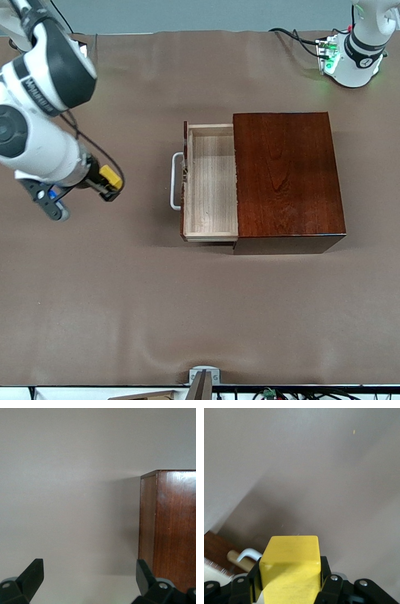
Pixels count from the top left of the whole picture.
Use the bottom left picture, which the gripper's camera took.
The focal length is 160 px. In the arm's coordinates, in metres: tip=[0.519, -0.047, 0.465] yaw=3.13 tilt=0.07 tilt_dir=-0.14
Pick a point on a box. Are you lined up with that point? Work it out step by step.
Box: at (188, 535)
Spot straight below the gripper: (105, 513)
Gap right in the picture ≈ 0.225 m
Gap up in the picture ≈ -0.033 m
Picture right, in the arm's axes = (cos(yaw), sin(yaw)) = (cos(3.13), sin(3.13)) = (-1.000, 0.012)
Picture up, in the arm's axes = (-sin(yaw), cos(yaw)) = (-0.012, -1.000)
Move = gap right · picture right + gap up · picture up = 0.225 · (-1.000, 0.012) + (-0.033) · (-0.012, -1.000) = (-0.225, 0.036) m
Goal = tip + move = (0.519, -0.047) + (-0.225, 0.036) = (0.294, -0.011) m
Length of the move = √((-0.225)² + 0.036²) = 0.228 m
Lined up (within 0.02 m)? 0.228 ≥ 0.02, so no
